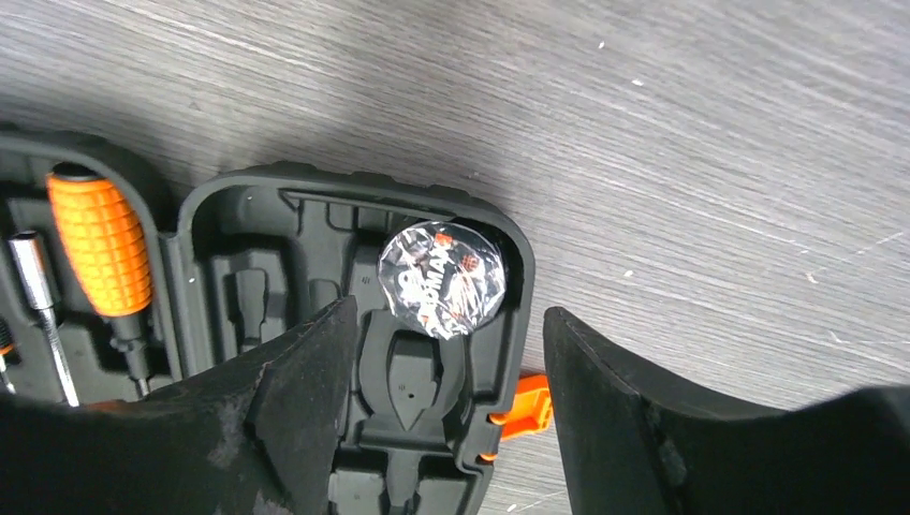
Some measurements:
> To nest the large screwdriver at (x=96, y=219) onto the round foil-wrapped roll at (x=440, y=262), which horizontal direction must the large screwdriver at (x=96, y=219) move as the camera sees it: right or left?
Right
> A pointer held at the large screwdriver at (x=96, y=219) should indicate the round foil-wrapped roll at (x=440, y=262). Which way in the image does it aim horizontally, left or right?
Right
